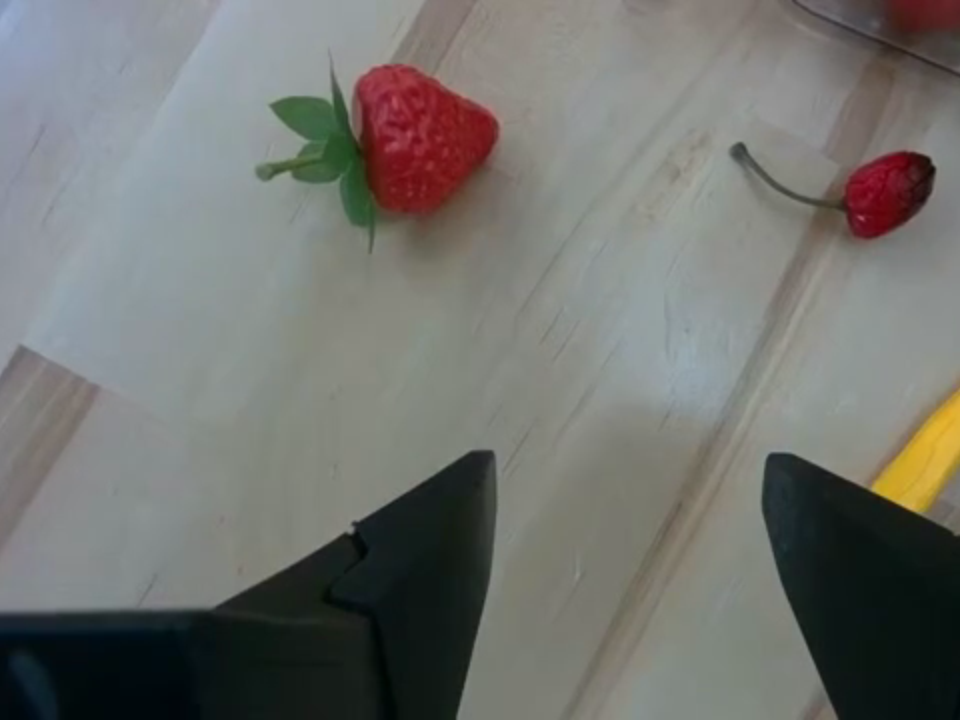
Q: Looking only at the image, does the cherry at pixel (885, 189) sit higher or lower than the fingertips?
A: higher
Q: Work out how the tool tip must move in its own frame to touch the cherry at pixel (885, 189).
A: 2.6 in right, 1.7 in up, 2.6 in forward
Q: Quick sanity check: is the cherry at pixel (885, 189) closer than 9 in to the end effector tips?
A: yep
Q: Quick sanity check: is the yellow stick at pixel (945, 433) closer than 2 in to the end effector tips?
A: nope
